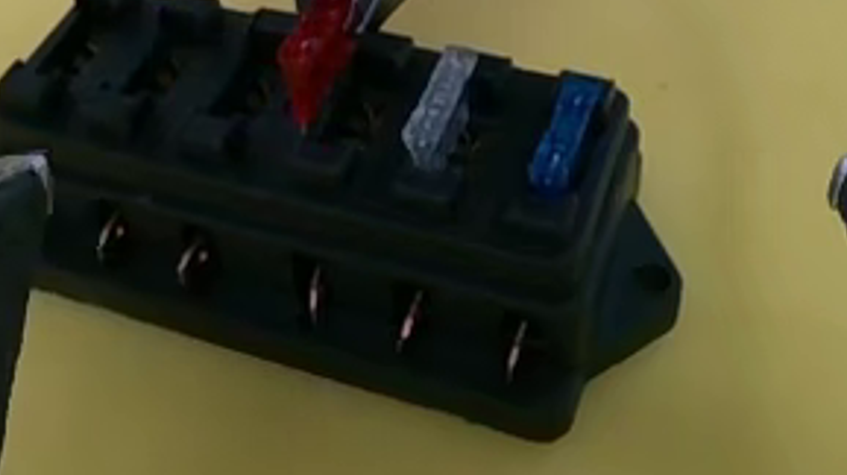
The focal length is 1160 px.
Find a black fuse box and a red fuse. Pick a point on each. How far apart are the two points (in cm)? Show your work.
Black fuse box: pixel (446, 288), depth ≈ 14.6 cm
Red fuse: pixel (317, 48), depth ≈ 15.5 cm
Gap in the image plane ≈ 3.5 cm
Depth gap = 15.5 − 14.6 = 0.9 cm
Total distance = √(gap in the image plane² + depth gap²) = √(3.5² + 0.9²) = 3.6 cm
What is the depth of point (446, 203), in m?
0.14
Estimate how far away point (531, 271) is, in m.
0.14
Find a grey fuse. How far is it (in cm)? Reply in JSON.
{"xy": [435, 127], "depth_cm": 15.0}
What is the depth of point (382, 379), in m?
0.16
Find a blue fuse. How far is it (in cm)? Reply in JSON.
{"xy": [578, 98], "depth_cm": 15.1}
